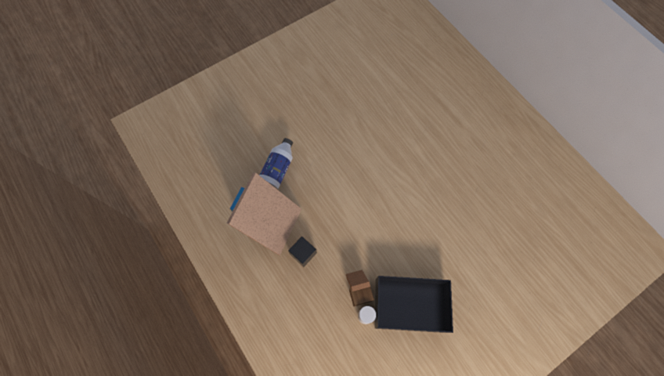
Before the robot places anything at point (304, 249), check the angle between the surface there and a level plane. Around 0°.
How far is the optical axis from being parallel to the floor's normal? Around 20°.
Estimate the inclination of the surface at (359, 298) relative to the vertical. Around 90°.
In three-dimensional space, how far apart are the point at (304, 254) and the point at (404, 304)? Around 11.5 inches.
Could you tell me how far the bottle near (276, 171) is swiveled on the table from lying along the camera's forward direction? Around 20°.
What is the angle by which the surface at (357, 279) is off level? Around 59°.
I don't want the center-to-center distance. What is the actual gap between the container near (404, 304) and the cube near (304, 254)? Around 6.8 inches.
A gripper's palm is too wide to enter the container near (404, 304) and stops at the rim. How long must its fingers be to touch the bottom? Around 2.5 inches.
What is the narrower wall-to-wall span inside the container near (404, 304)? Around 4.7 inches.
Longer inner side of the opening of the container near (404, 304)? Around 7.0 inches.
